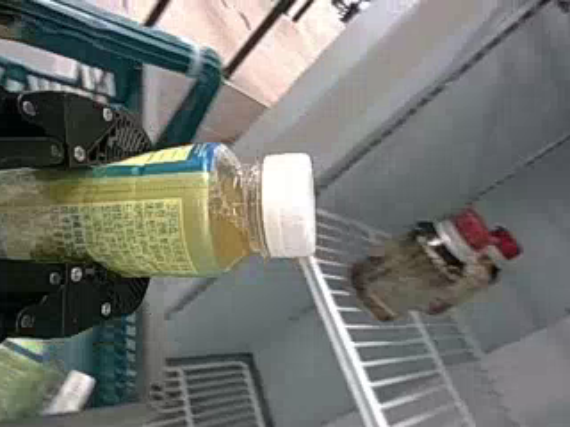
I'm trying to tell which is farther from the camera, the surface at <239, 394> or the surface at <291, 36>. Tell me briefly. the surface at <291, 36>
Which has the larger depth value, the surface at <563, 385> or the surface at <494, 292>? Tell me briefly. I think the surface at <494, 292>.
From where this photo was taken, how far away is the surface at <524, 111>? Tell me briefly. Close to 16.9 in.
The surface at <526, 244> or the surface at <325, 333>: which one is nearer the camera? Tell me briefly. The surface at <526, 244> is nearer the lens.
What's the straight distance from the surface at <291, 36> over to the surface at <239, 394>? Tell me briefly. They're about 73.3 in apart.
